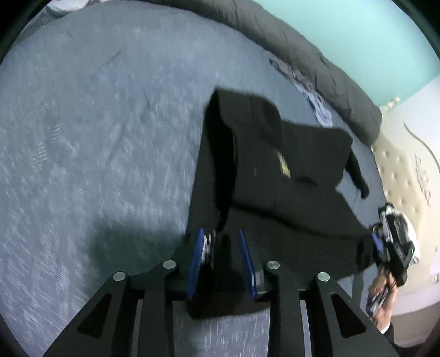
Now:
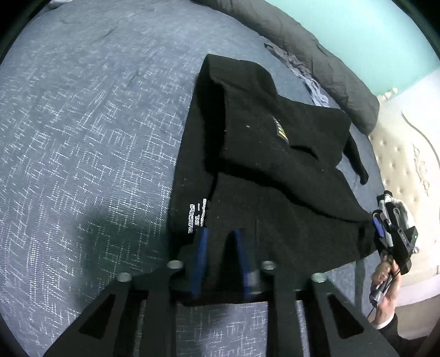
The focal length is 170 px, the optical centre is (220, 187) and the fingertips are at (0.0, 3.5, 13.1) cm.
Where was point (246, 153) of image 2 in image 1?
[252, 195]
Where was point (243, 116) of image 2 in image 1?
[250, 158]
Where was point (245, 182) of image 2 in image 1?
[251, 217]
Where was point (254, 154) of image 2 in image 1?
[260, 195]
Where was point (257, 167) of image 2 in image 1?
[263, 207]
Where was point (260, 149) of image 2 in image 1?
[265, 190]
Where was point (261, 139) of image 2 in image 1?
[266, 179]
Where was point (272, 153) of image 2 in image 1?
[276, 192]
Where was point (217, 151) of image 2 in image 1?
[227, 194]
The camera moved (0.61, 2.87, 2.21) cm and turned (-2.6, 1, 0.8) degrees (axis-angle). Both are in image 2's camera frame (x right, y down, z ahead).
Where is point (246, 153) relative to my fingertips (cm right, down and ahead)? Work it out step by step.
Match in image 1: (252, 195)
Lens distortion: small
With the camera's turn undone = (252, 195) rotated by (2.6, -1, -0.8) degrees = (249, 187)
Shift in y = 187 − 153 = 34 px
Pixels from centre = 187 − 187 = 0 px
Depth = (focal length × move down − pixels from centre × move ahead) / shift = (170 × 2.87 − 0 × 2.21) / 34 = (487.9 − 0) / 34 = 487.9 / 34 = 14.3 cm
Right of the camera = (x − centre x) × depth / focal length = (246 − 220) × 14.3 / 170 = 2.2 cm
Down from the camera = (y − centre y) × depth / focal length = (153 − 187) × 14.3 / 170 = -2.9 cm
From the fingertips = (right, down, depth) − fingertips = (2.2, -2.9, 14.3) − (0.0, 3.5, 13.1) = (2.2, -6.4, 1.2) cm
Is that point where the fingertips would close? no
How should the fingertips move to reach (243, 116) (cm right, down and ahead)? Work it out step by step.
Match in image 1: (250, 158)
Lens distortion: too large to triangulate
Estimated depth ≈ 16.1 cm
Right of the camera ≈ 2.3 cm
Down from the camera ≈ -7.2 cm
From the fingertips = (right, down, depth) − fingertips = (2.3, -7.2, 16.1) − (0.0, 3.5, 13.1) = (2.3, -10.7, 3.0) cm
Is that point where the fingertips would close? no
